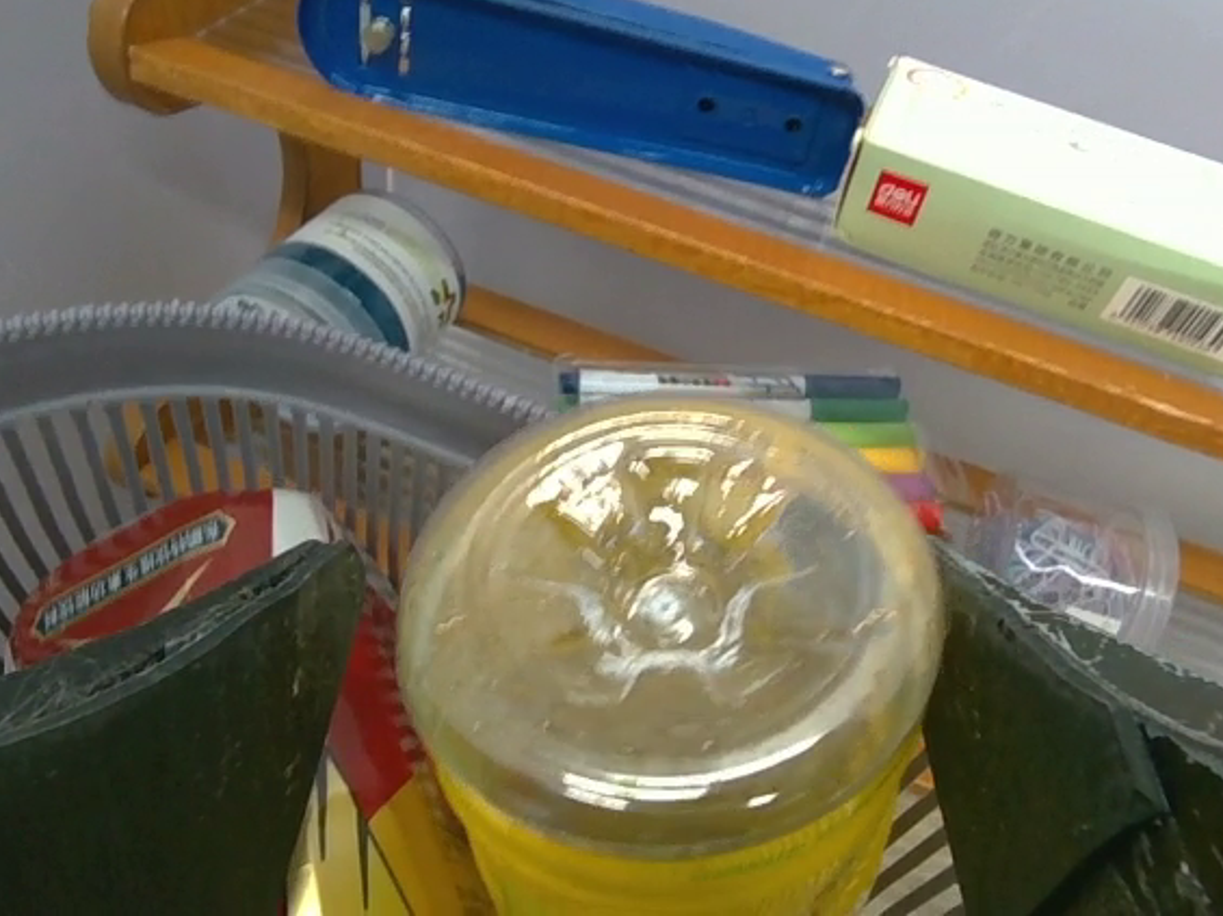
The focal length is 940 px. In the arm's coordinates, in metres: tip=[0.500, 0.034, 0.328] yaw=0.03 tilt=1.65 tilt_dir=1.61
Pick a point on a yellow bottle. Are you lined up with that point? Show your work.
Yellow bottle: pixel (672, 603)
Where the gripper would land if it went straight down: (625, 556)
Gap right in the image ≈ 0.002 m
Gap up in the image ≈ -0.029 m
Image right, in the arm's axes = (cos(yaw), sin(yaw)) = (cos(0.03), sin(0.03)) = (1.000, 0.030)
Image up, in the arm's axes = (-sin(yaw), cos(yaw)) = (-0.030, 1.000)
Move = gap right * image right + gap up * image up = 0.002 * (1.000, 0.030) + (-0.029) * (-0.030, 1.000) = (0.003, -0.029) m
Goal = tip + move = (0.500, 0.034) + (0.003, -0.029) = (0.503, 0.005) m
Distance to move = sqrt(0.003^2 + (-0.029)^2) = 0.029 m
Lined up (within 0.02 m)? 0.029 >= 0.02, so no
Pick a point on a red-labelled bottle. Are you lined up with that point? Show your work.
Red-labelled bottle: pixel (174, 570)
Where the gripper would land if it went straight down: (625, 556)
Gap right in the image ≈ -0.076 m
Gap up in the image ≈ 0.007 m
Image right, in the arm's axes = (cos(yaw), sin(yaw)) = (cos(0.03), sin(0.03)) = (1.000, 0.030)
Image up, in the arm's axes = (-sin(yaw), cos(yaw)) = (-0.030, 1.000)
Move = gap right * image right + gap up * image up = -0.076 * (1.000, 0.030) + 0.007 * (-0.030, 1.000) = (-0.076, 0.005) m
Goal = tip + move = (0.500, 0.034) + (-0.076, 0.005) = (0.424, 0.039) m
Distance to move = sqrt((-0.076)^2 + 0.005^2) = 0.076 m
Lined up (within 0.02 m)? 0.076 >= 0.02, so no
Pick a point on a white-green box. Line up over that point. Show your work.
White-green box: pixel (1072, 213)
Where the gripper would land if it went straight down: (625, 556)
Gap right in the image ≈ 0.102 m
Gap up in the image ≈ 0.101 m
Image right, in the arm's axes = (cos(yaw), sin(yaw)) = (cos(0.03), sin(0.03)) = (1.000, 0.030)
Image up, in the arm's axes = (-sin(yaw), cos(yaw)) = (-0.030, 1.000)
Move = gap right * image right + gap up * image up = 0.102 * (1.000, 0.030) + 0.101 * (-0.030, 1.000) = (0.099, 0.104) m
Goal = tip + move = (0.500, 0.034) + (0.099, 0.104) = (0.599, 0.138) m
Distance to move = sqrt(0.099^2 + 0.104^2) = 0.144 m
Lined up before the move (within 0.02 m)? 0.144 >= 0.02, so no
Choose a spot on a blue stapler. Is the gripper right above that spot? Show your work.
Blue stapler: pixel (585, 61)
Where the gripper would land if it went straight down: (625, 556)
Gap right in the image ≈ -0.017 m
Gap up in the image ≈ 0.163 m
Image right, in the arm's axes = (cos(yaw), sin(yaw)) = (cos(0.03), sin(0.03)) = (1.000, 0.030)
Image up, in the arm's axes = (-sin(yaw), cos(yaw)) = (-0.030, 1.000)
Move = gap right * image right + gap up * image up = -0.017 * (1.000, 0.030) + 0.163 * (-0.030, 1.000) = (-0.022, 0.162) m
Goal = tip + move = (0.500, 0.034) + (-0.022, 0.162) = (0.478, 0.196) m
Distance to move = sqrt((-0.022)^2 + 0.162^2) = 0.163 m
Lined up (within 0.02 m)? 0.163 >= 0.02, so no
